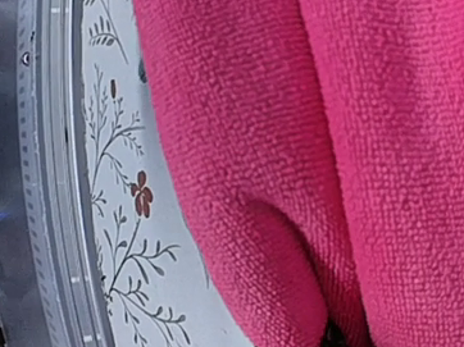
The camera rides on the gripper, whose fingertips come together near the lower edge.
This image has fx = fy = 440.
Gripper pointing at the pink towel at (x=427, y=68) with under 40 millimetres of offset from its axis?
Answer:
No.
Along the approach axis only, how far from the fingertips to the pink towel, in mm?
Answer:
7 millimetres from the fingertips.
